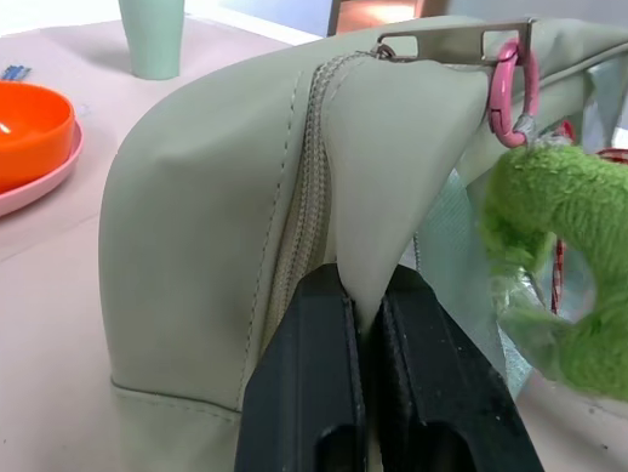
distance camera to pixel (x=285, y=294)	11 cm
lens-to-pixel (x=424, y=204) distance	8 cm
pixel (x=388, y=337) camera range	7 cm
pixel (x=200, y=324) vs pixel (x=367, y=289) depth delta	4 cm
